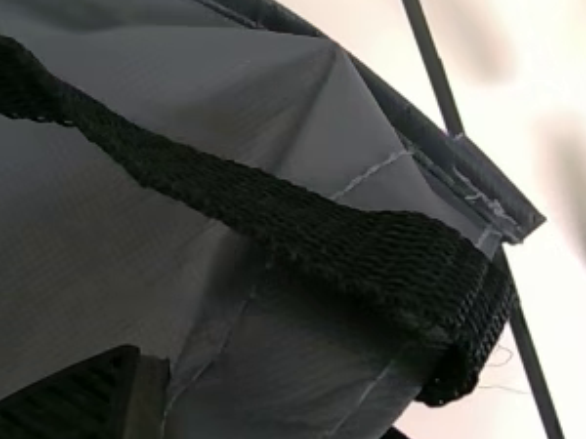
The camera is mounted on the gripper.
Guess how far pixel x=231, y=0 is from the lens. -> 0.375 m
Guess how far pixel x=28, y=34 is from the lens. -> 0.331 m
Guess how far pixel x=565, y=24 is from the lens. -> 0.663 m
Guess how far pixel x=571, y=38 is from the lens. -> 0.662 m
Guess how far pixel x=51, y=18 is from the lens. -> 0.339 m
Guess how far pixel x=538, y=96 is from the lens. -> 0.609 m
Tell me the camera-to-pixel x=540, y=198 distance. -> 0.572 m
